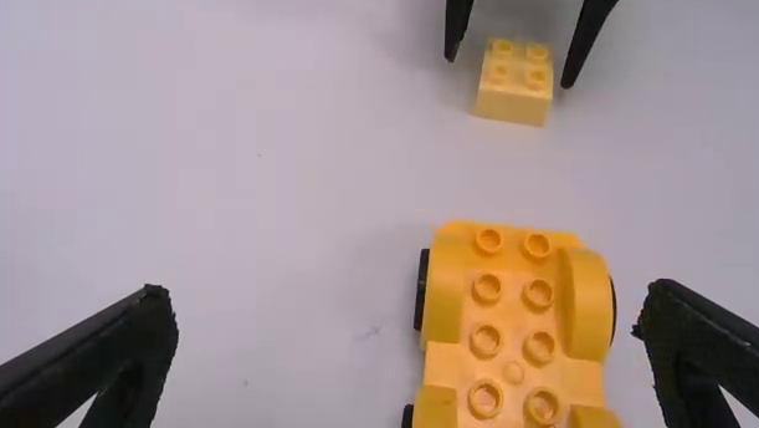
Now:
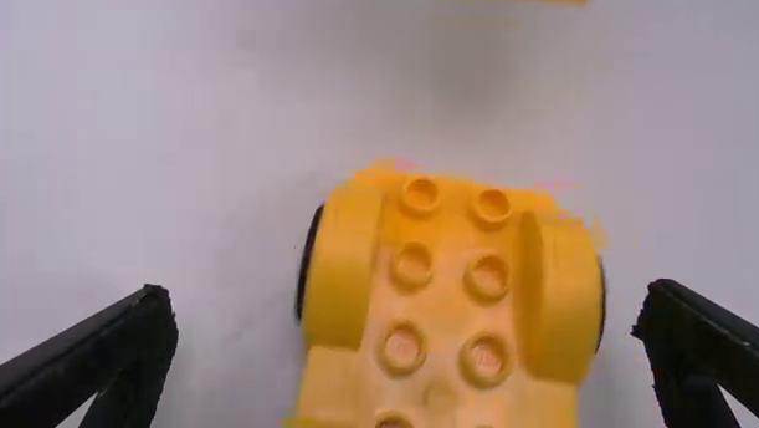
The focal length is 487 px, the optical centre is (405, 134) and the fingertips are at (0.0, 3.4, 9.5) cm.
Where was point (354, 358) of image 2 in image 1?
[456, 348]
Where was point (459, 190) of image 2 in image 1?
[514, 235]
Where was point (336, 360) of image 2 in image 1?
[444, 349]
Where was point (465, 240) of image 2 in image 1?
[521, 269]
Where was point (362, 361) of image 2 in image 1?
[461, 350]
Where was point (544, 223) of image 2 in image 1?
[573, 256]
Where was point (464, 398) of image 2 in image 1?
[529, 371]
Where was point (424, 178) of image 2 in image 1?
[490, 228]
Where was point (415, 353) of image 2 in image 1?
[495, 344]
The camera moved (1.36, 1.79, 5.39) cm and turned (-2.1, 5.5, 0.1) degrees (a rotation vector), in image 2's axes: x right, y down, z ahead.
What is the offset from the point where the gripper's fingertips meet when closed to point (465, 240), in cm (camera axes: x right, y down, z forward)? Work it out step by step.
Match in image 1: (521, 269)
Lens distortion: too large to triangulate
Estimated depth ≈ 10.7 cm
Right of the camera = (x - centre x) × depth / focal length = (465 - 405) × 10.7 / 487 = 1.3 cm
Down from the camera = (y - centre y) × depth / focal length = (240 - 134) × 10.7 / 487 = 2.3 cm
Offset = (right, down, depth) - fingertips = (1.3, 2.3, 10.7) - (0.0, 3.4, 9.5) = (1.3, -1.1, 1.2) cm
Between the fingers? no
